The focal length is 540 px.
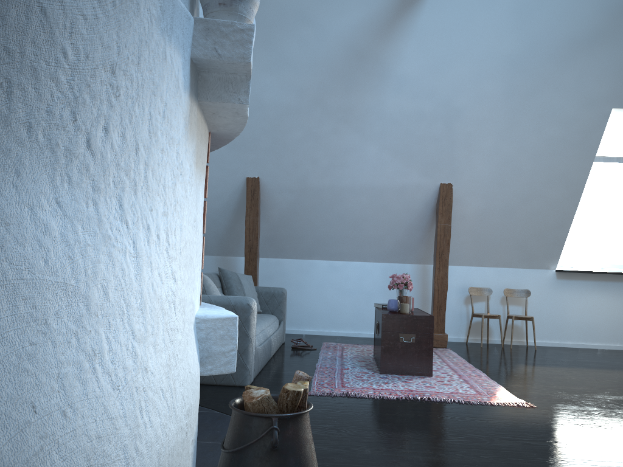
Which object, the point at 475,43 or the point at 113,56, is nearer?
the point at 113,56

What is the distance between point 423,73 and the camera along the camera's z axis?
5.39m

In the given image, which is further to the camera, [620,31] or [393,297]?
[393,297]

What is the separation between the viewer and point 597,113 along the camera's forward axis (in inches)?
217

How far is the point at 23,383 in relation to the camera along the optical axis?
2.79 feet

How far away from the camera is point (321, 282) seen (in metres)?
6.91

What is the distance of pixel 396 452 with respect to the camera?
8.18 ft

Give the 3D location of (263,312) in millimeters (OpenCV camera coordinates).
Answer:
(-528, 860, 5887)

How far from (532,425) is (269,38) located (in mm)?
4089

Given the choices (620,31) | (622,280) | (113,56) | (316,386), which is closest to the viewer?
(113,56)

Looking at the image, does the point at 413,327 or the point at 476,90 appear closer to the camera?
the point at 413,327

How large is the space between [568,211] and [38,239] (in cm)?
629

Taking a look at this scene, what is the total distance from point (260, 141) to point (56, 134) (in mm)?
4939

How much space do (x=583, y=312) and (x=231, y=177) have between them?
4635 millimetres

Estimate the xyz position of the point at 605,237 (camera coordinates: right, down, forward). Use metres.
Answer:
(11.63, 0.16, 21.33)

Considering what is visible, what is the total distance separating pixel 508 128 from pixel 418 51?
4.24ft

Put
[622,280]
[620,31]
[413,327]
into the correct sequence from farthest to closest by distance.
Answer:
[622,280]
[620,31]
[413,327]

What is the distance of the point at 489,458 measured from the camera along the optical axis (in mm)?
2472

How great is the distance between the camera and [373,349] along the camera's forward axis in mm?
5750

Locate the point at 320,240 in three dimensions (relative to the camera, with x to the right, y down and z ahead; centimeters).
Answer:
(12, 9, 674)

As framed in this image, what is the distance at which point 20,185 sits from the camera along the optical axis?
1.01 metres

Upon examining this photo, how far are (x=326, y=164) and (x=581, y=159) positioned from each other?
9.05 ft

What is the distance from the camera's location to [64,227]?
42.3 inches
